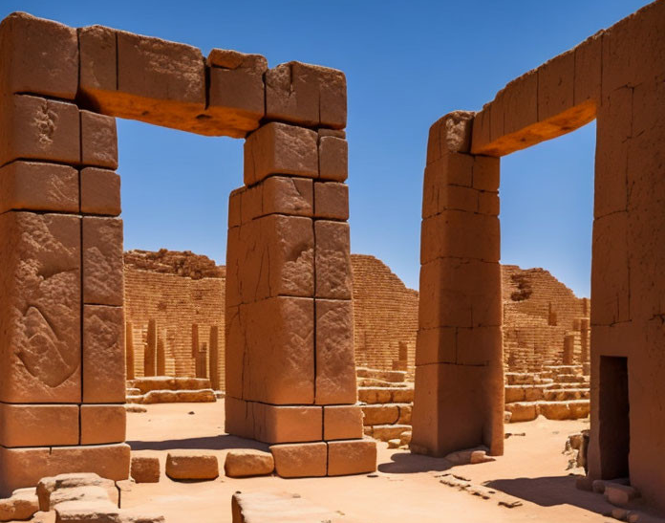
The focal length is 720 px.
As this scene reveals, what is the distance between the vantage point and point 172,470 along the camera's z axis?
6458 mm

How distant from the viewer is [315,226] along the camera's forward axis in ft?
24.1

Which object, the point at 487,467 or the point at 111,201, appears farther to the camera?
the point at 487,467

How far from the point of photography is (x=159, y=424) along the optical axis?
33.8ft

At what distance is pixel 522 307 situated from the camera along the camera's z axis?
40.3 meters

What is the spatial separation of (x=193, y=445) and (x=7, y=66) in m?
4.00

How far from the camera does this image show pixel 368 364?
3534cm

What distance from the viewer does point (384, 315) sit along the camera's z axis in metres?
37.5

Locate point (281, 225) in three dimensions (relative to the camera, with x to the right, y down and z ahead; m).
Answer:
(-0.51, -0.36, 7.17)

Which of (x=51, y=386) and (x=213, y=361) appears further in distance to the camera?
(x=213, y=361)

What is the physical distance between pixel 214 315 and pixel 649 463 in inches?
1073

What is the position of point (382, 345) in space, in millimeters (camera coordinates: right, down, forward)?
(2558, 4312, 36736)

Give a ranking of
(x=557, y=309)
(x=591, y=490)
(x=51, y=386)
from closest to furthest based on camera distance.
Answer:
(x=51, y=386), (x=591, y=490), (x=557, y=309)

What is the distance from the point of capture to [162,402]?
45.3 feet

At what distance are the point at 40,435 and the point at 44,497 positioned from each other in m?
0.83

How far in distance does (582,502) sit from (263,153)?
458 centimetres

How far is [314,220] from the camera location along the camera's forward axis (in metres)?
7.38

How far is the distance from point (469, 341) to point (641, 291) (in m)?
3.33

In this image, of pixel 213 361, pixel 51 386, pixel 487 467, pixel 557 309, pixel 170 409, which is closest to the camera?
pixel 51 386

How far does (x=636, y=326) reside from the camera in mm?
6606

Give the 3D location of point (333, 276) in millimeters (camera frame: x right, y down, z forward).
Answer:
(13, 159, 7403)

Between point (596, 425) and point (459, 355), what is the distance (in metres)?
2.62

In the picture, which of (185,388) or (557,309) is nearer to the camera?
(185,388)
